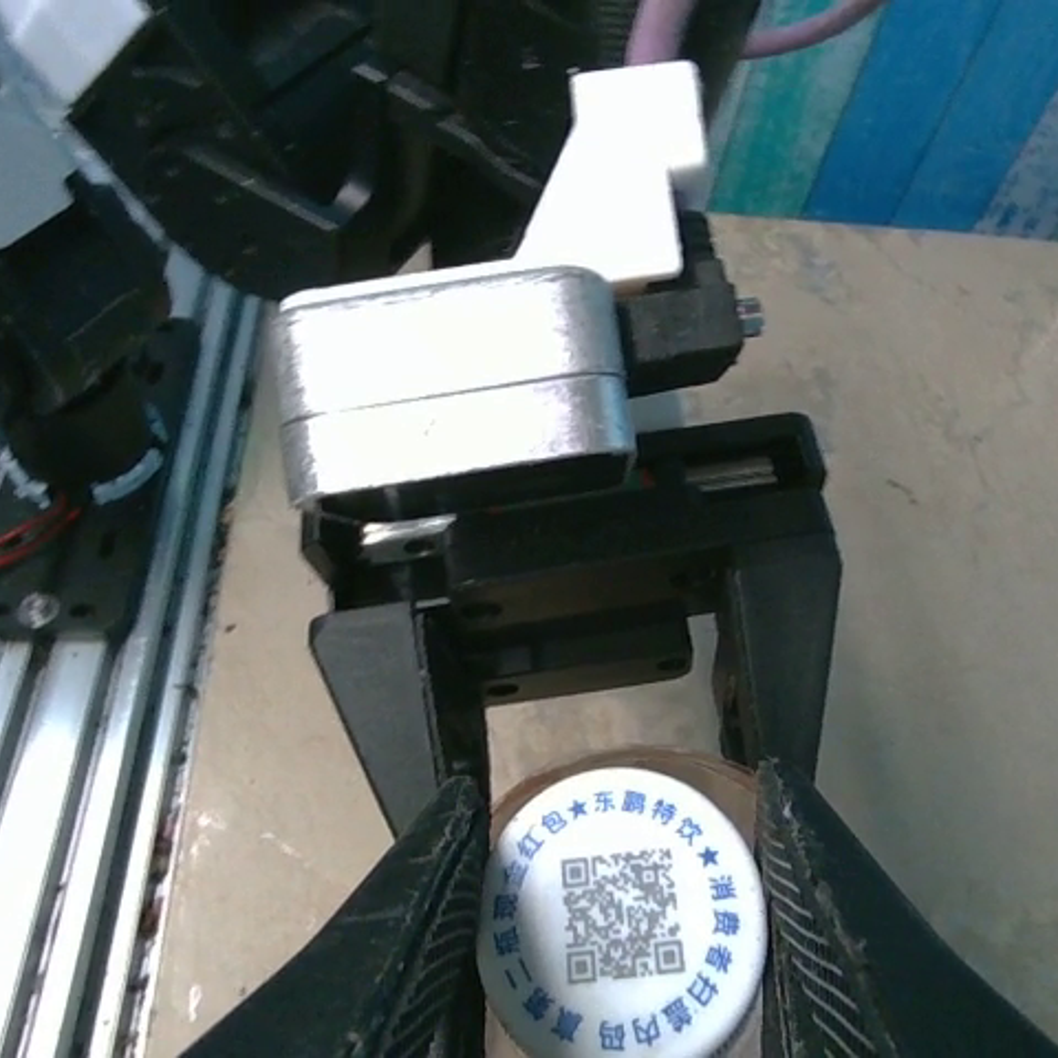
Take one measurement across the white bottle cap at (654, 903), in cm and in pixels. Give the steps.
Physical size ≈ 2.7 cm
Edge pixels: (483, 903), (765, 903)
Size in the image = 765 − 483 = 282 px
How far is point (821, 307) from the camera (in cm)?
59.8
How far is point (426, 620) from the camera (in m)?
0.158
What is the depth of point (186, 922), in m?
0.323
